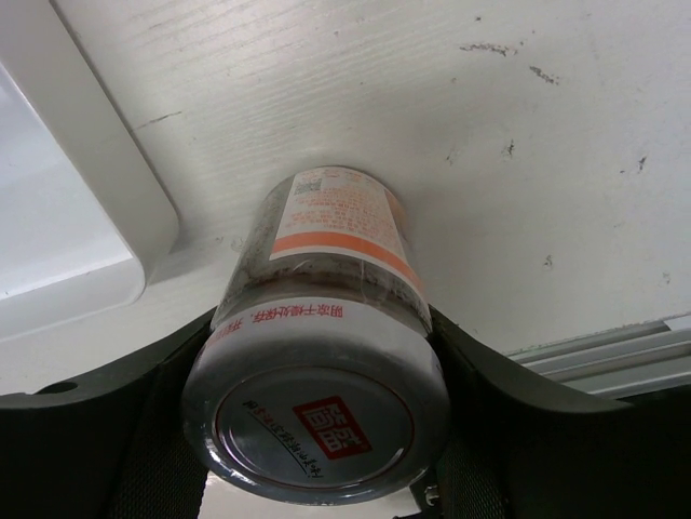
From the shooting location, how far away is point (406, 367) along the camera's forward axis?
85mm

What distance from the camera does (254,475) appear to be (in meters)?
0.100

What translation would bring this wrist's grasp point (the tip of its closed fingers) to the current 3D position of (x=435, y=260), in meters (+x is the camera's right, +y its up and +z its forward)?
(0.045, 0.019, 0.032)

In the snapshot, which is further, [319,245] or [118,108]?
[118,108]

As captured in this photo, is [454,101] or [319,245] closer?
[319,245]

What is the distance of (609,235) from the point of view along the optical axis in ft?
0.573

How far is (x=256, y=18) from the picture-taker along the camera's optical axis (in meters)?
0.133

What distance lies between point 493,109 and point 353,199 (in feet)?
0.202

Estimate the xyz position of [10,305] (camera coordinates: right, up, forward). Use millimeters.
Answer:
(-151, -18, 188)

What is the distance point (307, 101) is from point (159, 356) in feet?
0.319

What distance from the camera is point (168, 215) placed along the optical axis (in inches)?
6.37

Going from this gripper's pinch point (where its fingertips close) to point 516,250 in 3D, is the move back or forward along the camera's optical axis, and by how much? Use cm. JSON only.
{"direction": "forward", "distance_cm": 2.9}

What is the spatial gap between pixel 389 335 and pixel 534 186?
10.9 cm

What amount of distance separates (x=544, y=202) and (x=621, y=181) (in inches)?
1.14

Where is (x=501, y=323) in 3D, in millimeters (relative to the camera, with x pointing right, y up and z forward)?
(74, -28, 201)

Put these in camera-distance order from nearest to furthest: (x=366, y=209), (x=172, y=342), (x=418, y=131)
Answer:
(x=172, y=342), (x=366, y=209), (x=418, y=131)

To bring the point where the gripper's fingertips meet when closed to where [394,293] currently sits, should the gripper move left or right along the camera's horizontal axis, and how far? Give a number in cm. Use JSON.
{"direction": "right", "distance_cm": 1.8}

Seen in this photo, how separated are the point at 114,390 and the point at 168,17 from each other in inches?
4.65

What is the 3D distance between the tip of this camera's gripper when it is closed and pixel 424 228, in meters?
0.056

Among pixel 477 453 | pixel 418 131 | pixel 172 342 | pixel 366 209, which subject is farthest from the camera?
pixel 418 131

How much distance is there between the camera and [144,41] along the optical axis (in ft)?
0.448

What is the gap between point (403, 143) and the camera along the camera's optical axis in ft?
0.506

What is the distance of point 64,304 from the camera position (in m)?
0.168

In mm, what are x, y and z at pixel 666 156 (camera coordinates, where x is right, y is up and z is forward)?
(120, 41, 156)

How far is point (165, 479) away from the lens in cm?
9.0

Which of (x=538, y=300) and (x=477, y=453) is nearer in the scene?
(x=477, y=453)
